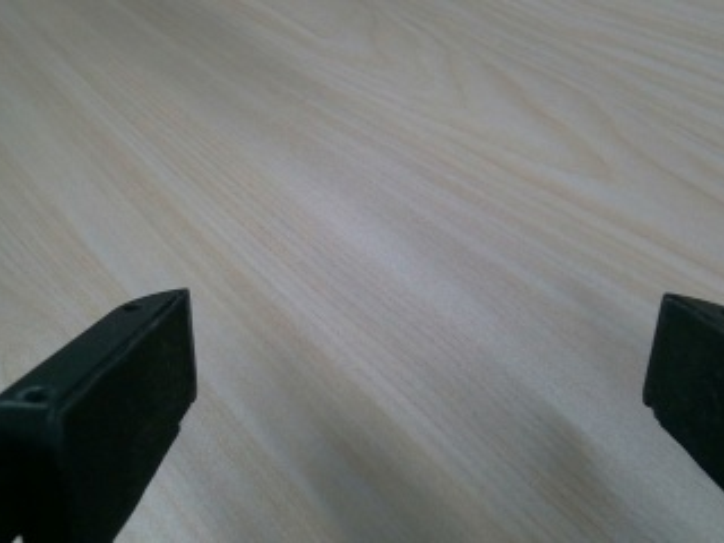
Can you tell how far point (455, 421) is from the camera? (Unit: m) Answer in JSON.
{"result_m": 0.121}
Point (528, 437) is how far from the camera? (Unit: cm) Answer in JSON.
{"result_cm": 11.7}
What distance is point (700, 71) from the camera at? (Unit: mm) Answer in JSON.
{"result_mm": 175}
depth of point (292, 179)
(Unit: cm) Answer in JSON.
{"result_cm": 16.8}
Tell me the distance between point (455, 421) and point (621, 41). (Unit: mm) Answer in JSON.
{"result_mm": 162}
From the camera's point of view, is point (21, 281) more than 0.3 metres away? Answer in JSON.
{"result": false}
